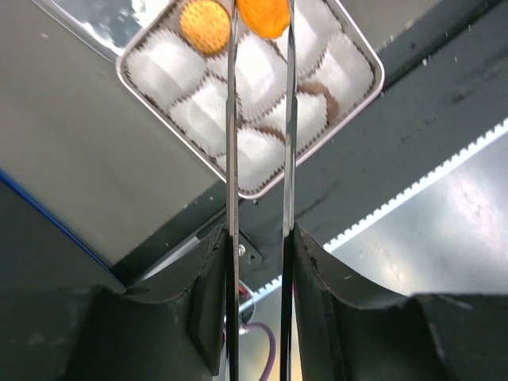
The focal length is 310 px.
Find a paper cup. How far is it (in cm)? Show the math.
Location: (164, 67)
Opposite edges: (141, 92), (187, 46)
Span in the image = sqrt((187 - 141)**2 + (92 - 46)**2) = 65 px
Actual span ~ 6.2 cm
Depth = focal length * actual span / span in the image = 310 * 6.2 / 65 = 29.6 cm
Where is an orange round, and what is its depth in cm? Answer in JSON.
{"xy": [205, 21], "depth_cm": 28.9}
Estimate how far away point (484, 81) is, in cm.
33.3
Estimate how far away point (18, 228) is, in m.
0.371
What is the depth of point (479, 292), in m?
0.033
